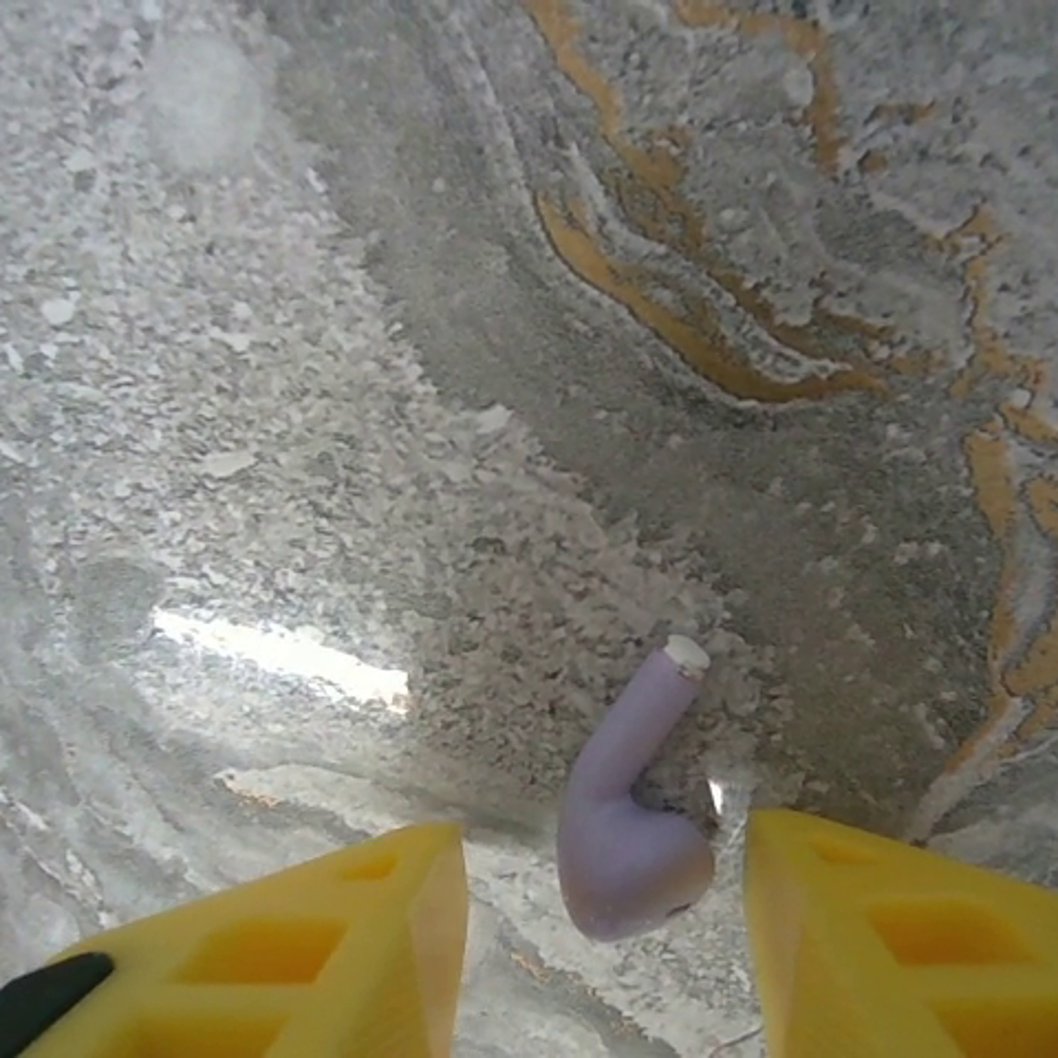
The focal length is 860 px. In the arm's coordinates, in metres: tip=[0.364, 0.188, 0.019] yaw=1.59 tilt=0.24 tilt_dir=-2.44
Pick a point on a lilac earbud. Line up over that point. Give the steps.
Lilac earbud: at (631, 865)
Going straight down, the gripper lands at: (603, 855)
Error right in the picture: about 0.004 m
Error up in the picture: about 0.002 m
Picture right, in the arm's axes = (cos(yaw), sin(yaw)) = (cos(1.59), sin(1.59)) = (-0.019, 1.000)
Picture up, in the arm's axes = (-sin(yaw), cos(yaw)) = (-1.000, -0.019)
Move = error right * picture right + error up * picture up = 0.004 * (-0.019, 1.000) + 0.002 * (-1.000, -0.019) = (-0.002, 0.004) m
Target = tip + move = (0.364, 0.188) + (-0.002, 0.004) = (0.362, 0.192) m
Distance to move = sqrt((-0.002)^2 + 0.004^2) = 0.004 m
Lined up before the move (within 0.02 m)? 0.004 < 0.02, so yes
